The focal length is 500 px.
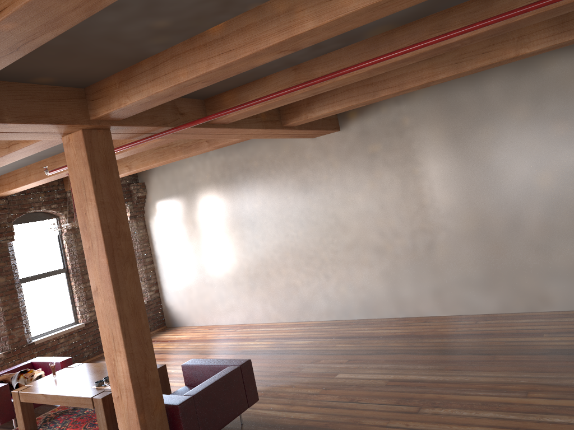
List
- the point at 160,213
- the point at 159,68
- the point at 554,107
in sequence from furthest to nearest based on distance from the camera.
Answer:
1. the point at 160,213
2. the point at 554,107
3. the point at 159,68

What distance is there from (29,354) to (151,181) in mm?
3933

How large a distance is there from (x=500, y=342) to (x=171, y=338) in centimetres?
604

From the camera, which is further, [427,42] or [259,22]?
[427,42]

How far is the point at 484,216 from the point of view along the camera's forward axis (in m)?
6.97

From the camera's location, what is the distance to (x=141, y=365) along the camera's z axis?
4.21m

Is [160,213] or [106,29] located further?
[160,213]

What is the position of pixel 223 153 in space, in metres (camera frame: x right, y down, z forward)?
(-1.20, -0.73, 9.33)

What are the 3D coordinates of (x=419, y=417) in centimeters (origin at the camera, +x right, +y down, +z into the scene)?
(119, 204, 447)

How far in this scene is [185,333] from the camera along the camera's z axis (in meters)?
9.62

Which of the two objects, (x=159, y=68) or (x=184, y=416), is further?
(x=184, y=416)

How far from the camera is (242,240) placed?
9294mm

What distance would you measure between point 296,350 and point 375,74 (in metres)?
4.33

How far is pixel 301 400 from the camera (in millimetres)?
5370

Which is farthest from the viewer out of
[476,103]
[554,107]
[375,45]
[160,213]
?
[160,213]

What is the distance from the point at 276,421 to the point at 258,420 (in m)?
0.22

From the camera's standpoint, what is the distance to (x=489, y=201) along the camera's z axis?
6914mm

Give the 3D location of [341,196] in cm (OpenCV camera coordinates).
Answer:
(88, 7, 812)

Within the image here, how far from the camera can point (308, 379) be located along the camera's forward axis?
5935 millimetres

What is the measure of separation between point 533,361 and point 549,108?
3225mm

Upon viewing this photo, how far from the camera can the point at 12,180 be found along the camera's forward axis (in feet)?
24.3

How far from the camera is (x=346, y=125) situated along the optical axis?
26.1ft

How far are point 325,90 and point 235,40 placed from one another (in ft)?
5.61
